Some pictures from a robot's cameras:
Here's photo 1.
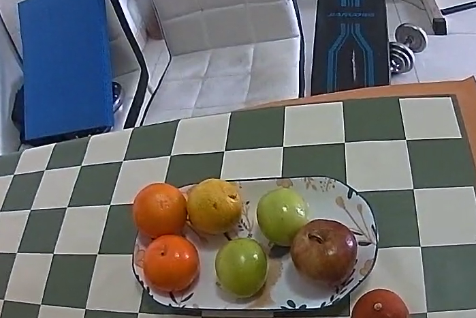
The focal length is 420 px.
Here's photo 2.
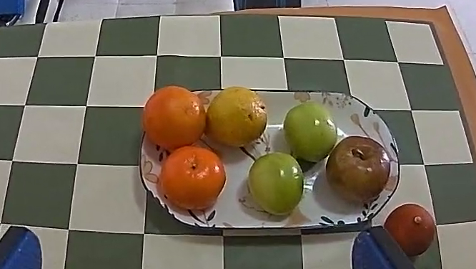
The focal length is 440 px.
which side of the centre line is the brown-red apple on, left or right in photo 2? right
